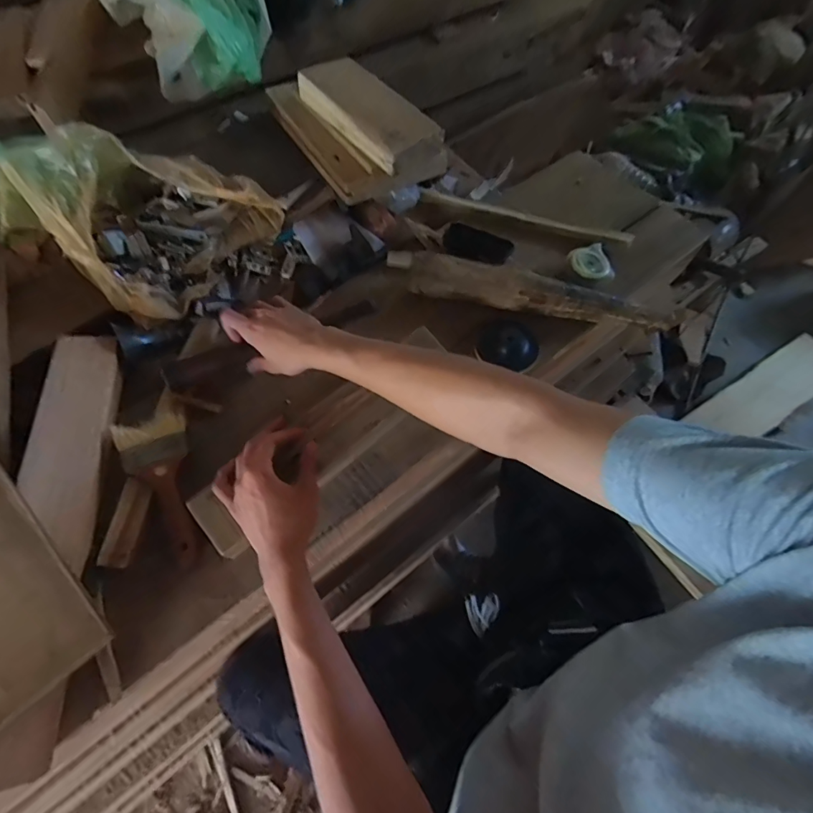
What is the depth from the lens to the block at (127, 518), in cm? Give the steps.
Edges: (143, 483), (111, 568)
Actual size across the line of sight ≈ 10.3 cm
Apparent size = √((143 - 111)² + (568 - 483)²) = 91 px
Focal length ≈ 430 px
Distance = focal length · actual size / apparent size = 430 · 10.3 / 91 = 48.7 cm
